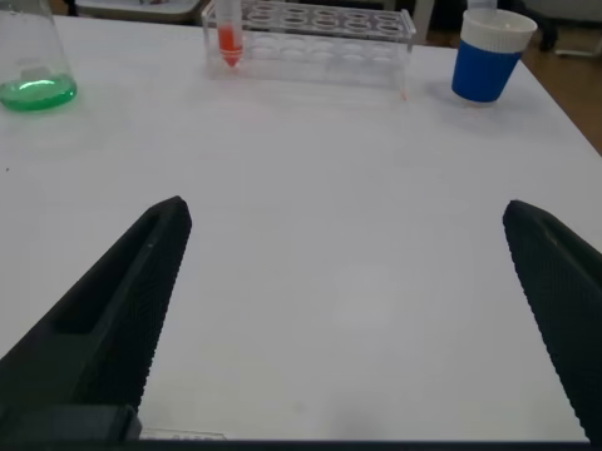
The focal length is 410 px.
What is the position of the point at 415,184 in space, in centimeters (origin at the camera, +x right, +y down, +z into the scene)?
(10.4, -3.7, 36.6)

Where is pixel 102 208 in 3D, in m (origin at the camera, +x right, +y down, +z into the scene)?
(-0.157, -0.013, 0.326)

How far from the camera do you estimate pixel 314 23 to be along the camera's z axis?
0.501 m

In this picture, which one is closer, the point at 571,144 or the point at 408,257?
the point at 408,257

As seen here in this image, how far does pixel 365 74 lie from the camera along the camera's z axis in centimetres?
52.0

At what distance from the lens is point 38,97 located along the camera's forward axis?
413 mm

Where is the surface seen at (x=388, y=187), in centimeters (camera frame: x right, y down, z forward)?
(7.8, -3.4, 36.3)

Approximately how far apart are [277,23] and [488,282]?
15.17 inches

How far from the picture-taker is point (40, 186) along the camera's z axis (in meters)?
0.343

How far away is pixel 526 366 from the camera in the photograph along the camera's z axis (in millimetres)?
243

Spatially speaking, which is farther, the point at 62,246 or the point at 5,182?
the point at 5,182

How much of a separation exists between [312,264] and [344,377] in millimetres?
86

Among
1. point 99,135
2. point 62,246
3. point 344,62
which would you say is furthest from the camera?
point 344,62

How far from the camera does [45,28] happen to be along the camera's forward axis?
0.384 meters

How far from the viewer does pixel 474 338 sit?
0.256 meters

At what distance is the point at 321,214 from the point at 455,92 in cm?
27.6

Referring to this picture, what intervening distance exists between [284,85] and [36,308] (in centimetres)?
35.4

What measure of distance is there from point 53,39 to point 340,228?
33.2 centimetres

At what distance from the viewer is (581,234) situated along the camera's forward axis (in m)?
0.330

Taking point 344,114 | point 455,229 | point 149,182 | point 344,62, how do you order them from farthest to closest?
point 344,62
point 344,114
point 149,182
point 455,229

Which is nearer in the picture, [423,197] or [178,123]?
[423,197]

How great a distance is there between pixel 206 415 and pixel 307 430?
55 mm

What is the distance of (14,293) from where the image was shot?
266mm
